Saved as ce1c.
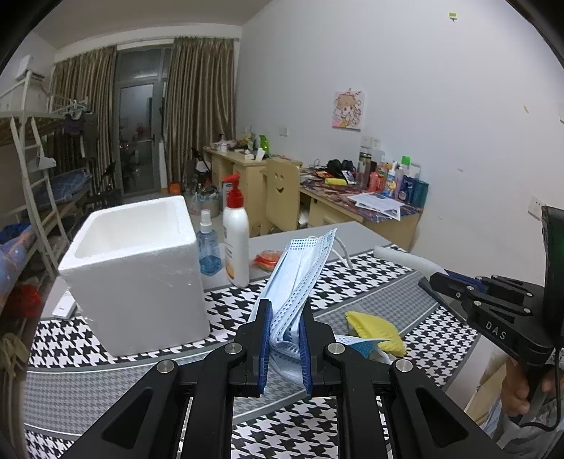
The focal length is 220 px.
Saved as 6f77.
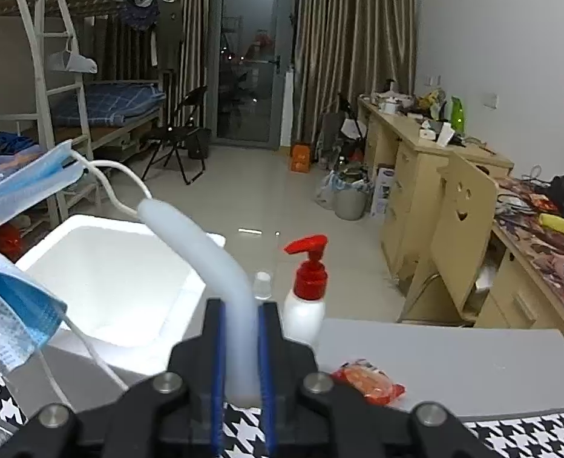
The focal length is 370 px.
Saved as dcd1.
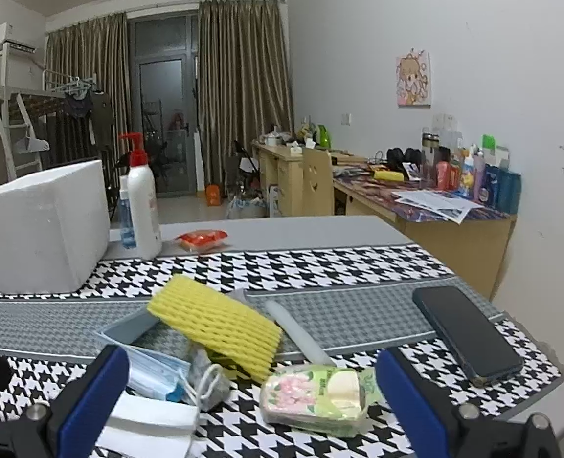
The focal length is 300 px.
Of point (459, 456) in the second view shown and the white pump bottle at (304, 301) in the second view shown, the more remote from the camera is the white pump bottle at (304, 301) in the second view shown.
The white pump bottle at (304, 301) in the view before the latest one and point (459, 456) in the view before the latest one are 0.25 metres apart.
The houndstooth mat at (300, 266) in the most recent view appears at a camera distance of 0.43 metres.
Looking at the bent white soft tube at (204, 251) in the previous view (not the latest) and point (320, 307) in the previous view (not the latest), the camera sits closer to the bent white soft tube at (204, 251) in the previous view (not the latest).
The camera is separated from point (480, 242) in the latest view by 0.84 metres.
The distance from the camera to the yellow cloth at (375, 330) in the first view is 0.25 metres.
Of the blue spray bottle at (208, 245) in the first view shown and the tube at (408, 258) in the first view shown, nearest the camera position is the tube.
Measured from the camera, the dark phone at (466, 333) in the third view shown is 0.26 metres away.
